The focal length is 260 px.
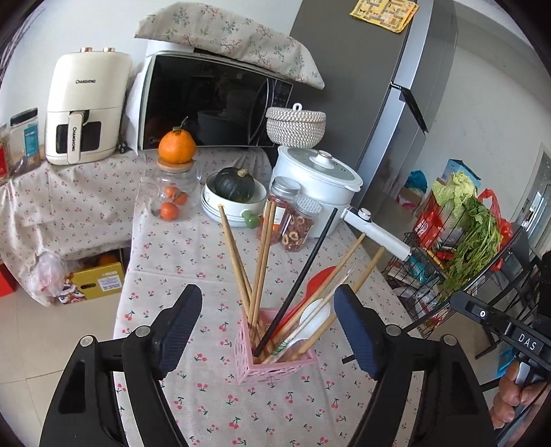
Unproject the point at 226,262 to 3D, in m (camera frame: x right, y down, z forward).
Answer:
(-0.097, 0.077, 0.414)

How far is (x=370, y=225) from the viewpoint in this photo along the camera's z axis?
1.677ft

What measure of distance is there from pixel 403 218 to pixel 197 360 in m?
2.381

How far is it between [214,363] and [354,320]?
0.860 ft

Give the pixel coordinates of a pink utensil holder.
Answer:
(276, 359)

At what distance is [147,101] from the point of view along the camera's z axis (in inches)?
14.36

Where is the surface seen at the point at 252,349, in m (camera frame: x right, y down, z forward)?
(-0.025, 0.138, 0.207)

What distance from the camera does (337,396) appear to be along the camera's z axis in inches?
9.53

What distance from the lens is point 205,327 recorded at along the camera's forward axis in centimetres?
29.0

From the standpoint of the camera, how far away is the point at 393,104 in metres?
0.559

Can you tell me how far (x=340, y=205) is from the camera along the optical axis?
0.506 metres

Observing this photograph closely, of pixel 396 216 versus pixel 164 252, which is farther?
pixel 396 216

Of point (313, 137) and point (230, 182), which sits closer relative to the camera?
point (230, 182)

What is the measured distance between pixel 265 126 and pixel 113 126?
46.6 centimetres

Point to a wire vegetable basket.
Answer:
(458,240)

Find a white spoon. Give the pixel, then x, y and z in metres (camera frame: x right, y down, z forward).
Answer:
(314,319), at (0.043, 0.104, 0.216)

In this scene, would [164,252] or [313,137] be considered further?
[313,137]

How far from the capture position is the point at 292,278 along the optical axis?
0.436m

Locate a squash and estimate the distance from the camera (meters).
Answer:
[234, 195], 0.480 meters

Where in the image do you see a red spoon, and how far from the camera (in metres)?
[316, 285], 0.244 metres

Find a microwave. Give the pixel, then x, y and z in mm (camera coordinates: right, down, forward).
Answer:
(213, 104), at (-164, -322, 497)

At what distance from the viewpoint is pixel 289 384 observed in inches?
9.83

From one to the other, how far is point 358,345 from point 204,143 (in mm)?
611
